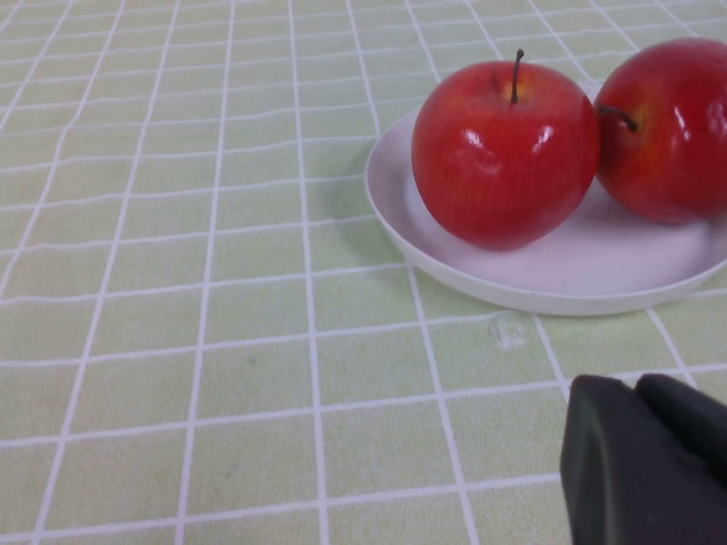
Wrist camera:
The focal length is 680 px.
Query: If I'm looking through this camera, how far away is the white plate at 568,279? Roughly is fine.
Result: The white plate at 568,279 sits about 30 cm away.
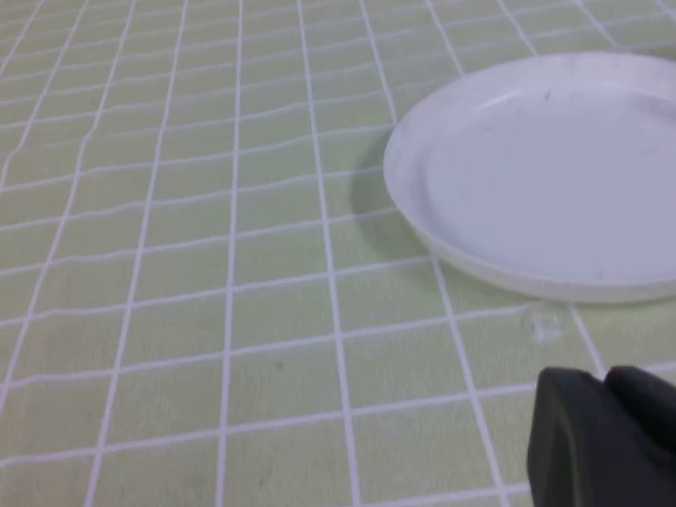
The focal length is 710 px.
Query: If I'm looking through this camera, how far away is the white plate at 559,173? Roughly is fine.
Result: The white plate at 559,173 sits about 35 cm away.
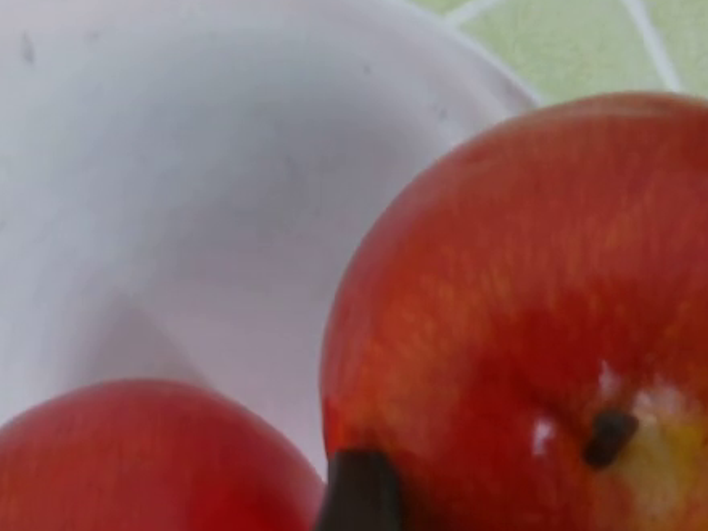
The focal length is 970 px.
Query: If I'm looking through this camera, how far away is the spot at 441,69? Roughly is fine.
Result: The spot at 441,69 sits about 19 cm away.
